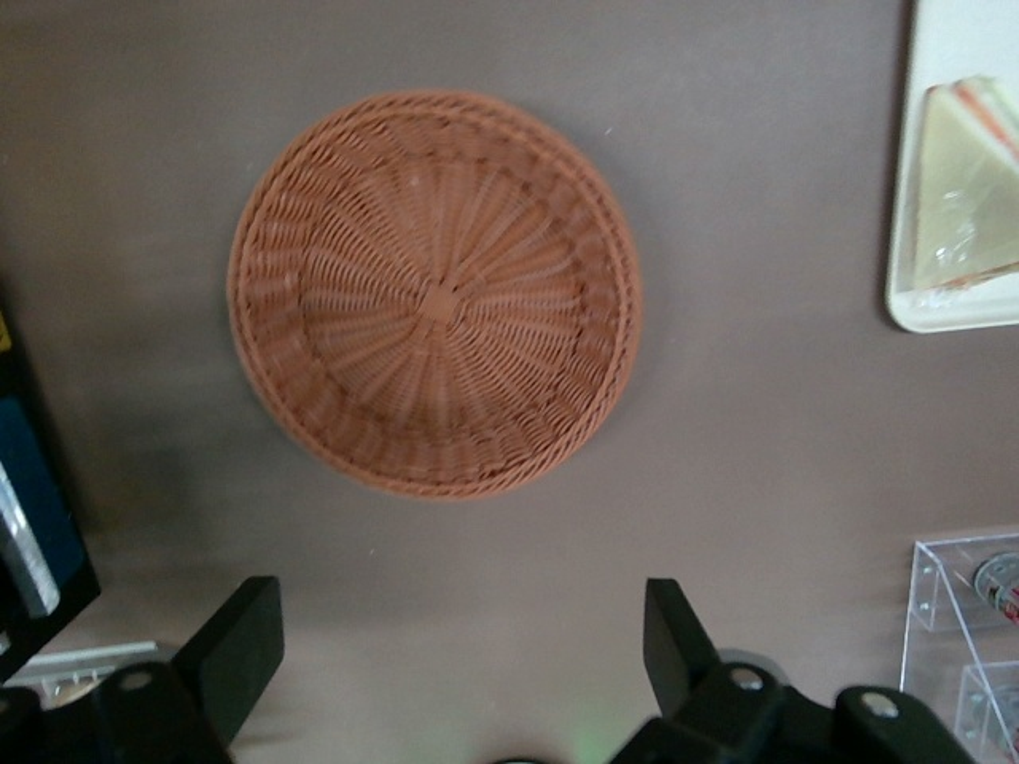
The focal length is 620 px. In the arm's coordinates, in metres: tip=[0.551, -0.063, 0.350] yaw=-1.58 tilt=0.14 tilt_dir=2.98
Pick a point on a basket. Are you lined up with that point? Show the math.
Basket: pixel (433, 290)
Where the gripper would land: (504, 328)
Gap right in the picture ≈ -0.053 m
Gap up in the picture ≈ 0.032 m
Picture right, in the arm's axes = (cos(yaw), sin(yaw)) = (cos(-1.58), sin(-1.58)) = (-0.009, -1.000)
Picture up, in the arm's axes = (-sin(yaw), cos(yaw)) = (1.000, -0.009)
Move = gap right × picture right + gap up × picture up = -0.053 × (-0.009, -1.000) + 0.032 × (1.000, -0.009) = (0.032, 0.053) m
New position = tip + move = (0.551, -0.063) + (0.032, 0.053) = (0.583, -0.010) m
Length of the move = √(0.032² + 0.053²) = 0.062 m
Lined up (within 0.02 m)? 0.062 ≥ 0.02, so no
